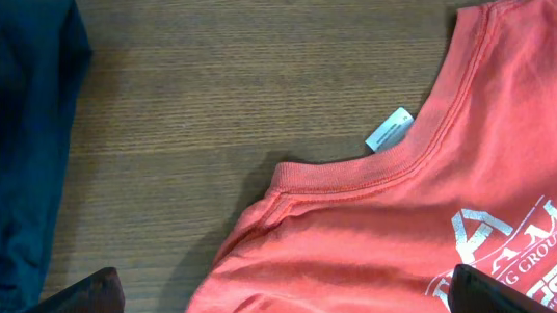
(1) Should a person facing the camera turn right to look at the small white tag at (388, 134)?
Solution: no
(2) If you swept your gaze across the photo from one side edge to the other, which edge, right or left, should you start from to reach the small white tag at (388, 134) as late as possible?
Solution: left
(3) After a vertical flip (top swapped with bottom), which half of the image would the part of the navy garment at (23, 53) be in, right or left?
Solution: left
